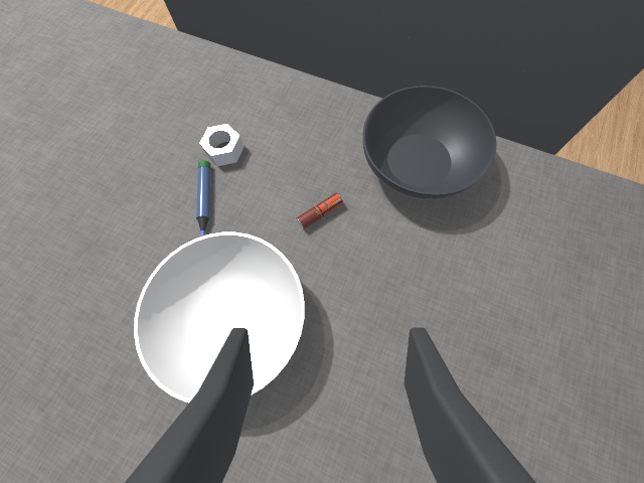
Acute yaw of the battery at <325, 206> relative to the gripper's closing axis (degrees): 35
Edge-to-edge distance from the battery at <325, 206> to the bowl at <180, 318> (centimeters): 5
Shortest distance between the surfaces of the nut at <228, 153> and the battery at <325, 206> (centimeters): 10
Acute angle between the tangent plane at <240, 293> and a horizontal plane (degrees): 0
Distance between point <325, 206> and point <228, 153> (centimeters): 12
